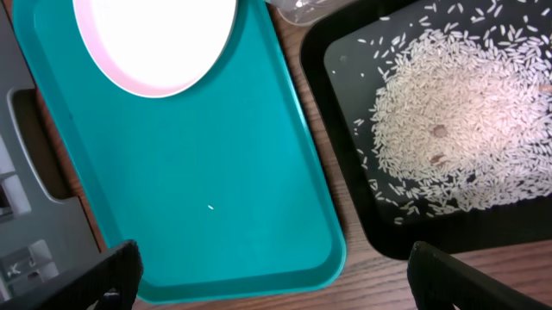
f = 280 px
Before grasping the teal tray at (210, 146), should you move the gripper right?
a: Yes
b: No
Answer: b: No
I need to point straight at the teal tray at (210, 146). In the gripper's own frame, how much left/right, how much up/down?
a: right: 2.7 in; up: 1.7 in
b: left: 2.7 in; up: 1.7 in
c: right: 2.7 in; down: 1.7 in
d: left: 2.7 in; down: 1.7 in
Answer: d: left: 2.7 in; down: 1.7 in
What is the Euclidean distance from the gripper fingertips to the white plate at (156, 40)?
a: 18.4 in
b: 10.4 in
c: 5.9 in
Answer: b: 10.4 in
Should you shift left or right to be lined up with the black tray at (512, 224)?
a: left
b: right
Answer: b: right
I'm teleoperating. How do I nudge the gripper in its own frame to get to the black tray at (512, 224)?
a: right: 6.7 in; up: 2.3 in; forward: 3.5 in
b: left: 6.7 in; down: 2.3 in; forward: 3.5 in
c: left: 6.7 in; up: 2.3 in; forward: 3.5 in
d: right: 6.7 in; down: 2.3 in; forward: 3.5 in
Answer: d: right: 6.7 in; down: 2.3 in; forward: 3.5 in
